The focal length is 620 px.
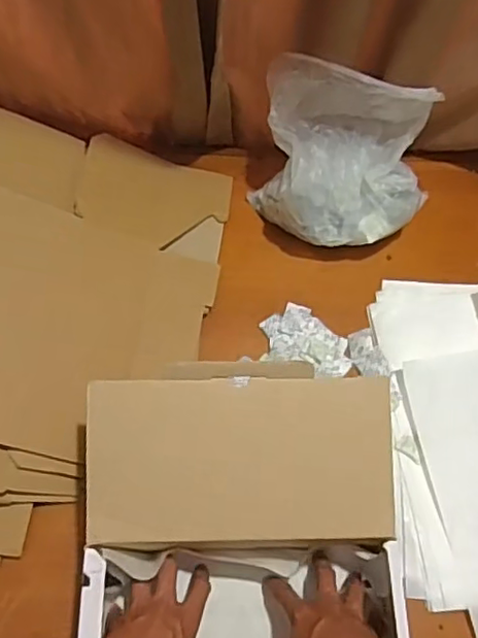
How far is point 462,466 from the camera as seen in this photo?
67.6 centimetres

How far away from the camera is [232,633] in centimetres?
60.2

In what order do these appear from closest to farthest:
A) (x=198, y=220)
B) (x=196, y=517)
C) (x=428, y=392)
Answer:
1. (x=196, y=517)
2. (x=428, y=392)
3. (x=198, y=220)

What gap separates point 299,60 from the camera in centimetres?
71.5

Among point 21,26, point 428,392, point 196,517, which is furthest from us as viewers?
point 428,392

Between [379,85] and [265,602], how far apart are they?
562mm

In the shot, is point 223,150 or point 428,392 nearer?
point 428,392

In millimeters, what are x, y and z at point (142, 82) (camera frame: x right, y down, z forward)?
(-113, -274, 735)

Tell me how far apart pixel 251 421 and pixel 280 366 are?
0.192 feet

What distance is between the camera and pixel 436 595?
0.633 metres

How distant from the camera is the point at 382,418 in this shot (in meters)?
0.578

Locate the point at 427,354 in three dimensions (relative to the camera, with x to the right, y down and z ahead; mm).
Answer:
(217, 41, 727)

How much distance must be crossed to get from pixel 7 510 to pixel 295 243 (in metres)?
0.462

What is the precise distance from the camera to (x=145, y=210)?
2.555 ft

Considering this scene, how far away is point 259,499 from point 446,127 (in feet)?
1.810

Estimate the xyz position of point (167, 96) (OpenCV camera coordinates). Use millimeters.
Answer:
(-86, -264, 751)

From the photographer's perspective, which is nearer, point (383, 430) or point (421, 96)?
point (383, 430)

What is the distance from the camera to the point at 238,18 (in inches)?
26.47

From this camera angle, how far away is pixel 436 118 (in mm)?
832

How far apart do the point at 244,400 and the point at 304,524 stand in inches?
5.14

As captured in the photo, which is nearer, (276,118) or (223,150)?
(276,118)

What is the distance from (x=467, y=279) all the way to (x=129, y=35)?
0.492 meters

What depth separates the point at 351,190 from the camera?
750 mm
